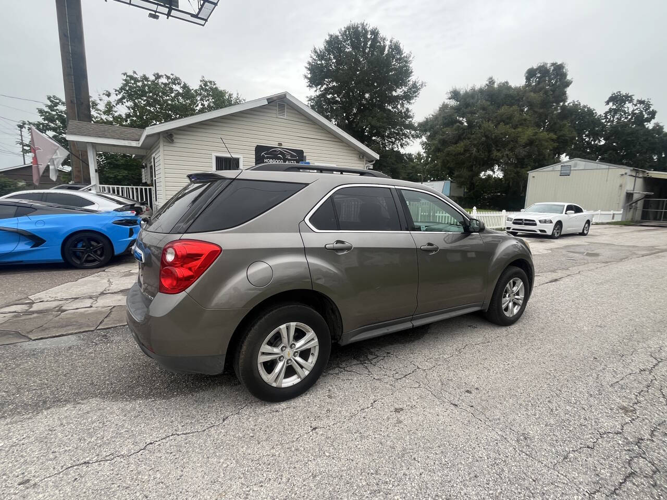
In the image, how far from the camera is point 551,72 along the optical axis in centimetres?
4059

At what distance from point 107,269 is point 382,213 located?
6.06 metres

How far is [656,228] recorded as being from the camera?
20062 millimetres

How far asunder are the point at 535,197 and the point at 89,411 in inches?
1170

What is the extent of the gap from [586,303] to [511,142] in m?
30.3

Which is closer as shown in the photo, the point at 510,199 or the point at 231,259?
the point at 231,259

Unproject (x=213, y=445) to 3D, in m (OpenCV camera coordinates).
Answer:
(-0.73, 1.20, 2.02)

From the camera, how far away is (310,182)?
8.68 ft

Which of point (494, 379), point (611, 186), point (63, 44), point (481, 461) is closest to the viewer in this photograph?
point (481, 461)

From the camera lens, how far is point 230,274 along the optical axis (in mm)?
2162

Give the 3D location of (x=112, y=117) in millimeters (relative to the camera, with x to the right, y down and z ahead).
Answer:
(-18947, -11360, 28250)

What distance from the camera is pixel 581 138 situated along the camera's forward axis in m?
45.3

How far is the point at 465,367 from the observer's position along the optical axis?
9.83 feet

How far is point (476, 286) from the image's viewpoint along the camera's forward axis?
11.6ft

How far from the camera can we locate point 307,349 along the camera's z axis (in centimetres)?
254

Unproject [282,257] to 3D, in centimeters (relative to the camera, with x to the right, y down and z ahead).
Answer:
(-36, 5, 232)

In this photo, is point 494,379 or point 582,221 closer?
point 494,379

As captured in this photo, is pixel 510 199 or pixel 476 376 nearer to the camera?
pixel 476 376

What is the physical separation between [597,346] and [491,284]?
1237 millimetres

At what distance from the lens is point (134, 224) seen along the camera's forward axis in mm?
6852

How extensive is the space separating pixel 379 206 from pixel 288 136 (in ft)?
34.7

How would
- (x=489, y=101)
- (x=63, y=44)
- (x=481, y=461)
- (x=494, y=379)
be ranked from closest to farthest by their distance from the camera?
(x=481, y=461) < (x=494, y=379) < (x=63, y=44) < (x=489, y=101)

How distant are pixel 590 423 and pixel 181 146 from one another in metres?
11.8
